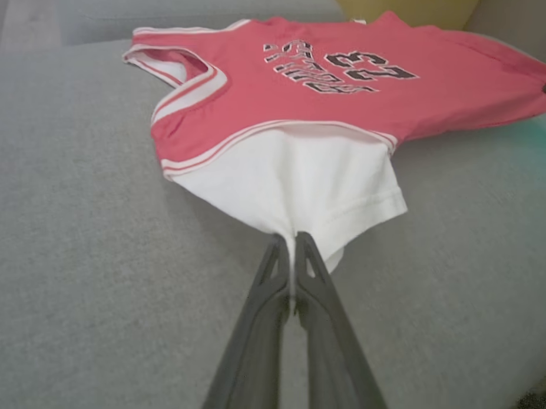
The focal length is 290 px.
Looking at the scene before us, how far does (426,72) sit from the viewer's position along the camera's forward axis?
12.77 inches

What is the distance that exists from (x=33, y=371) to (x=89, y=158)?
0.14 metres

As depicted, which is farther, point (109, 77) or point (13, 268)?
point (109, 77)

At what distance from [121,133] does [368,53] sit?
29.9cm

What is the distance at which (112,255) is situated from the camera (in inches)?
6.72

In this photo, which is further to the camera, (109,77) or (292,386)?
(109,77)

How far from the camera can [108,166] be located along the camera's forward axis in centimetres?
20.9

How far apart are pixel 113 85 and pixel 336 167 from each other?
22.9 cm

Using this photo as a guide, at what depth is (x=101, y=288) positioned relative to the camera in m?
0.16

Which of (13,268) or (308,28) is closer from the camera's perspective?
(13,268)

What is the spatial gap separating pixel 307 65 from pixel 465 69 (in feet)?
0.63

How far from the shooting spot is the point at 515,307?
0.641ft

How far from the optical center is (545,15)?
22.94 inches

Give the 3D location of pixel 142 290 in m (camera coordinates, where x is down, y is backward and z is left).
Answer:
(0.048, -0.161, 0.072)

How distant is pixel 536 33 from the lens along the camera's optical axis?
607 mm

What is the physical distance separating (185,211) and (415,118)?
19.2 centimetres

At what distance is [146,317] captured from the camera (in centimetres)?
15.4

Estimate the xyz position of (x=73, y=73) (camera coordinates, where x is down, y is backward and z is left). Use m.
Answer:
(-0.124, -0.280, 0.188)

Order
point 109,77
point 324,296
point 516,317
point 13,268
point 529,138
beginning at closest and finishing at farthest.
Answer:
point 324,296, point 13,268, point 516,317, point 109,77, point 529,138

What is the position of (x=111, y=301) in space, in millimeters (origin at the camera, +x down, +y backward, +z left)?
(52, -157, 87)

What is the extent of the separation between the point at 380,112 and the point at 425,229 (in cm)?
10.3

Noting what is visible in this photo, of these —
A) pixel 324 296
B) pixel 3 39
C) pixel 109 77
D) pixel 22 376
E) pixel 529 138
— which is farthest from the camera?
pixel 3 39

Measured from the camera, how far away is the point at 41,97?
25.2cm
